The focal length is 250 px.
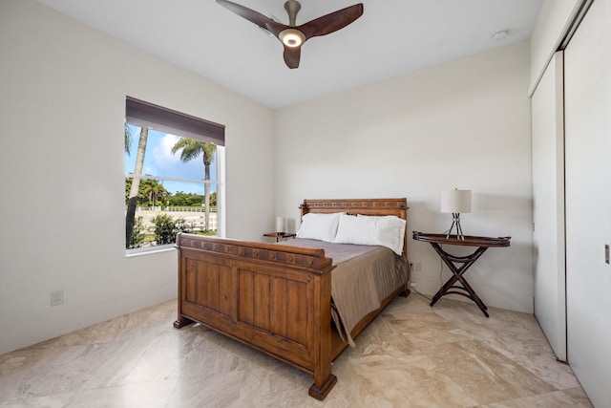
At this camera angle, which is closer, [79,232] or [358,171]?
[79,232]

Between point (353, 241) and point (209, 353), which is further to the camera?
point (353, 241)

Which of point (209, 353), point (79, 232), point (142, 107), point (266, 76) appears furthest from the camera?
point (266, 76)

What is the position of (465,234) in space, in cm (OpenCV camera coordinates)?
(185, 35, 294)

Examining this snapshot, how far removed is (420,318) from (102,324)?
3107 millimetres

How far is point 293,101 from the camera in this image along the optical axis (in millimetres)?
4250

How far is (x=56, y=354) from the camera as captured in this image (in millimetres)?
1966

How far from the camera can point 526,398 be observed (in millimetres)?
1492

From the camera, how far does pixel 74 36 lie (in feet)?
7.64

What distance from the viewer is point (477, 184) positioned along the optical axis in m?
2.89

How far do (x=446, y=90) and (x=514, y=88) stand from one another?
0.65 m

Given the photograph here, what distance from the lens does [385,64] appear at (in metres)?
3.11

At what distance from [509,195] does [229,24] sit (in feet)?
11.0

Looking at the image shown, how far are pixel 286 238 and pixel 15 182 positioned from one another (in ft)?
10.1

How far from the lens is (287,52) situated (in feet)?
7.22

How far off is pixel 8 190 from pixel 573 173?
4.19m

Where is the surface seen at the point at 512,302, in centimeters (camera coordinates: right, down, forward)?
(221, 105, 271)

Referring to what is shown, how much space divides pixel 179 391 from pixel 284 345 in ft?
2.24

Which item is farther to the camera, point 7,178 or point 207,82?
point 207,82

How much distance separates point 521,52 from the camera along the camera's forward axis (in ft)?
8.80

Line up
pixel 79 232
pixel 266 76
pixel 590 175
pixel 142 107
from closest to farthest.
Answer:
pixel 590 175
pixel 79 232
pixel 142 107
pixel 266 76

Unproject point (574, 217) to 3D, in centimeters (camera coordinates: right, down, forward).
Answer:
(183, 9, 173)

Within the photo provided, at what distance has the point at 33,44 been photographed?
211 cm
